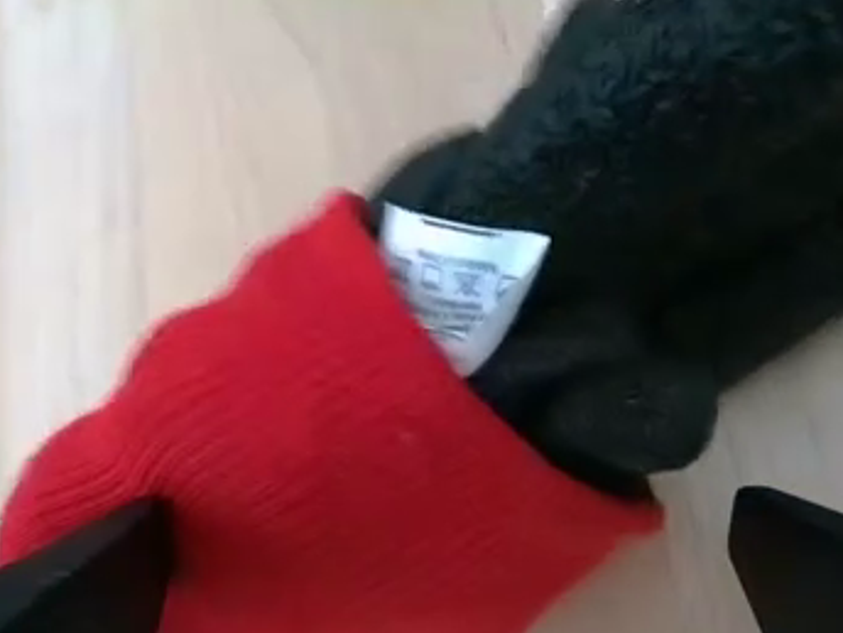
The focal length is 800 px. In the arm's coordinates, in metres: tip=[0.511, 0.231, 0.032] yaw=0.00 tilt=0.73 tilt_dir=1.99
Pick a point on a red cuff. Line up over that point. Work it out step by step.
Red cuff: at (319, 521)
Going straight down, the gripper lands at: (444, 519)
Offset right in the image ≈ -0.009 m
Offset up in the image ≈ -0.003 m
Image right, in the arm's axes = (cos(yaw), sin(yaw)) = (cos(0.00), sin(0.00)) = (1.000, 0.000)
Image up, in the arm's axes = (-sin(yaw), cos(yaw)) = (0.000, 1.000)
Move = offset right * image right + offset up * image up = -0.009 * (1.000, 0.000) + (-0.003) * (0.000, 1.000) = (-0.009, -0.003) m
New position = tip + move = (0.511, 0.231) + (-0.009, -0.003) = (0.502, 0.228) m
Length of the move = sqrt((-0.009)^2 + (-0.003)^2) = 0.009 m
Lined up before moving (within 0.02 m)? 0.009 < 0.02, so yes
